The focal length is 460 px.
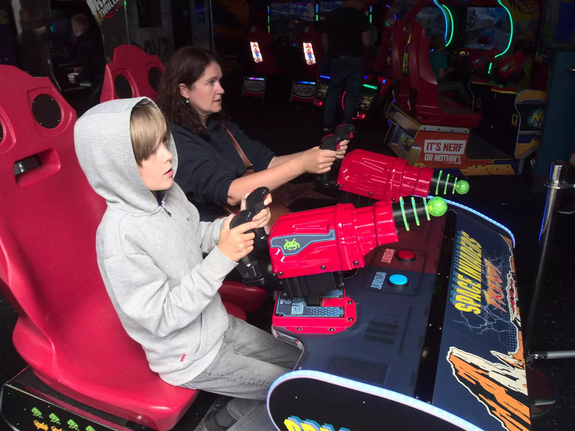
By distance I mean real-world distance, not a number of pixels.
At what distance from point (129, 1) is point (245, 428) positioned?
3958 millimetres

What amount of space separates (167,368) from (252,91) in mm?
6524

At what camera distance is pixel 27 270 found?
3.82ft

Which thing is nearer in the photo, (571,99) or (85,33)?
(571,99)

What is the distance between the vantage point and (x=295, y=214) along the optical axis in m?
1.17

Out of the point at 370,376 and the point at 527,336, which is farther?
the point at 527,336

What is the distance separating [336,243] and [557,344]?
57.0 inches

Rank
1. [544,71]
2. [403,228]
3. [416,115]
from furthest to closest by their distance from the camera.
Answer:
[544,71] → [416,115] → [403,228]

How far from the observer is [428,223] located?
1649 mm

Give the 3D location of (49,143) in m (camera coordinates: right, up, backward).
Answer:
(-0.66, 0.20, -1.28)

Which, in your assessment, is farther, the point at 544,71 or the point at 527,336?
the point at 544,71

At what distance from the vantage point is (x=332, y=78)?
5258 mm

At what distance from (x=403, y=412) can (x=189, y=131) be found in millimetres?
1186

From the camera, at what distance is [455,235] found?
1.54 metres

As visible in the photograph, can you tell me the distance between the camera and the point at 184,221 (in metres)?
1.25

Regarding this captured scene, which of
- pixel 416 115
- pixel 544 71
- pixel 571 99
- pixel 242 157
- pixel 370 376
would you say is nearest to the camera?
pixel 370 376

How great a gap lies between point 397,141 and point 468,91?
52.2 inches

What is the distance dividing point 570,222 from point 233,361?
272 cm

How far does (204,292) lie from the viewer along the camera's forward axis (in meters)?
1.05

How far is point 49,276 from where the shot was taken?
124 cm

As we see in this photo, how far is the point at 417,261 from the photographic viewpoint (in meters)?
1.40

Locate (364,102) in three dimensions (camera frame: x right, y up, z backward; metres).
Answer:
(0.95, 1.39, -5.68)

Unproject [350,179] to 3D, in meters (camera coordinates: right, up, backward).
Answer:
(0.21, 0.12, -1.54)
